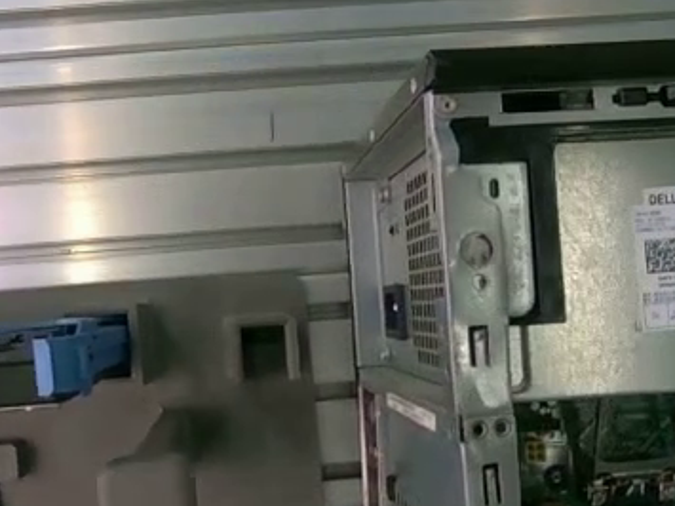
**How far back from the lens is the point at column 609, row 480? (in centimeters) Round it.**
37 cm

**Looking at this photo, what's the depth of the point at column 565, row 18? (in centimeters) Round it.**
41 cm

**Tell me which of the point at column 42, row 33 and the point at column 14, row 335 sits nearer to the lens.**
The point at column 14, row 335

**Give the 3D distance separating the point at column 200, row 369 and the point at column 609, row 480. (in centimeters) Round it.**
20 cm

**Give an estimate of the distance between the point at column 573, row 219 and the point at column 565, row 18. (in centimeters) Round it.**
22 cm

